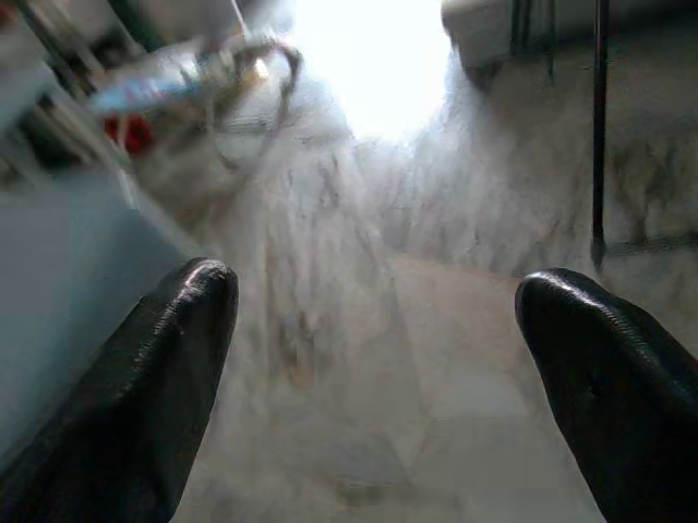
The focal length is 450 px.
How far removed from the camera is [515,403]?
730 millimetres

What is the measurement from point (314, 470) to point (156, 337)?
2.571 ft

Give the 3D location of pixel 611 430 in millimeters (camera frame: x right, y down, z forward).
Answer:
(41, 27, 70)

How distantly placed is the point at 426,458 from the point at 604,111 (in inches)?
24.39

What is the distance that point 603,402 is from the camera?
7.1cm

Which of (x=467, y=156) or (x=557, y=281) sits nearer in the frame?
(x=557, y=281)

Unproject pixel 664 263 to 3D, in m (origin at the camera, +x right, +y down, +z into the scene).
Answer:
(0.559, 0.005, 0.783)

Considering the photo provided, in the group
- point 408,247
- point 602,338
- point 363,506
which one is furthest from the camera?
point 408,247

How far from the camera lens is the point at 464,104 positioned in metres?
1.215

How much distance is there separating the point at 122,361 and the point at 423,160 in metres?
1.114

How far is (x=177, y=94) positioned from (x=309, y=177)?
0.423 meters

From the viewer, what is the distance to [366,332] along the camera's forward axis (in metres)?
0.870

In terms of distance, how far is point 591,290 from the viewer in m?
0.079

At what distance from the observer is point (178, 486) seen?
71mm

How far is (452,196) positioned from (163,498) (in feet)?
3.275

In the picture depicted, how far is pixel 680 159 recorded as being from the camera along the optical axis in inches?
34.86

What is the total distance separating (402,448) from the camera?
2.437 feet

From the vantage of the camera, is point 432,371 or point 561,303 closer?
point 561,303

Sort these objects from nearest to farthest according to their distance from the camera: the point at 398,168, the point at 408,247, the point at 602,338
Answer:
the point at 602,338
the point at 408,247
the point at 398,168

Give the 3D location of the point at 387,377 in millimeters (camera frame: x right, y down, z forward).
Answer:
(64, 216, 809)

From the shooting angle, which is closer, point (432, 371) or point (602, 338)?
point (602, 338)

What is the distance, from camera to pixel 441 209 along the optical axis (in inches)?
39.38

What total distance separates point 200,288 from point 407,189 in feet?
3.355
